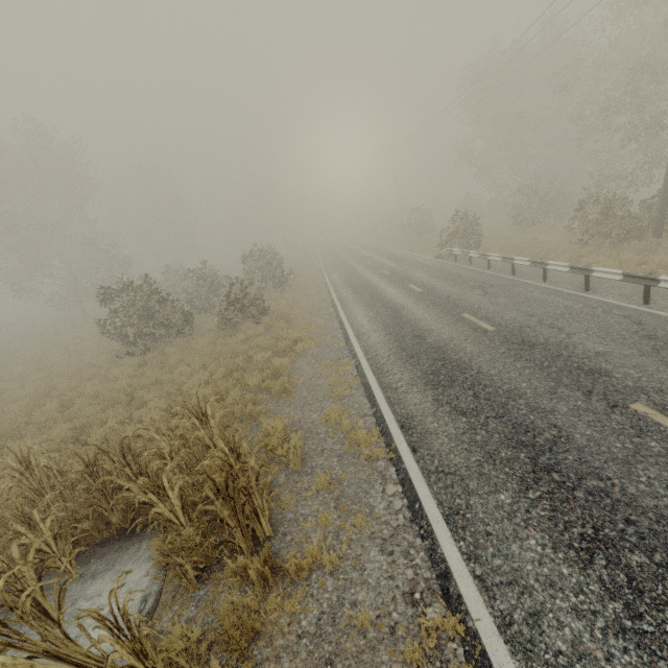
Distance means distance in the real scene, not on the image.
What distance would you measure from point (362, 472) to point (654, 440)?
13.5 feet

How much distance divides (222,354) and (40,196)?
34322 millimetres

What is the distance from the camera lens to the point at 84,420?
9367 mm

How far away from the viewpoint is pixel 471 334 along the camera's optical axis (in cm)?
918

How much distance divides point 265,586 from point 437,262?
19674mm

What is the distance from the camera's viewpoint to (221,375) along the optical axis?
1080cm

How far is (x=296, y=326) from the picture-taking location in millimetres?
14688

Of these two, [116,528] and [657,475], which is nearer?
[657,475]

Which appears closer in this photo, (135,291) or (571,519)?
(571,519)

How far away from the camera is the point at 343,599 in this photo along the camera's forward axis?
3791 millimetres

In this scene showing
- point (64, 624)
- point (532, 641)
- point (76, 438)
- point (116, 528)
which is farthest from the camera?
point (76, 438)

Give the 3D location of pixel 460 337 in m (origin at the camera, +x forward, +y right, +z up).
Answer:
(9.15, 3.47, -0.10)

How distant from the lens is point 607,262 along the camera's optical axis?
11.5 meters

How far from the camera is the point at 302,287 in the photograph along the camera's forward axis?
76.9 feet

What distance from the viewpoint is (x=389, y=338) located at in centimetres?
1040

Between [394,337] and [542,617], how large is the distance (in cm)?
772

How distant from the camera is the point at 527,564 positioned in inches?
139

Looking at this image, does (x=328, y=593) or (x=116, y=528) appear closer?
(x=328, y=593)

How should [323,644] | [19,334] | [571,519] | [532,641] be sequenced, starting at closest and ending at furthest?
[532,641] < [323,644] < [571,519] < [19,334]

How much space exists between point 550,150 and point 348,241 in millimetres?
30118

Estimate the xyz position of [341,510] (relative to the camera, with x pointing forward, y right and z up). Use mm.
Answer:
(4902, 115, -2597)

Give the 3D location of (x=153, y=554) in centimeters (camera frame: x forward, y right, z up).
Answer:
(528, -284, -349)
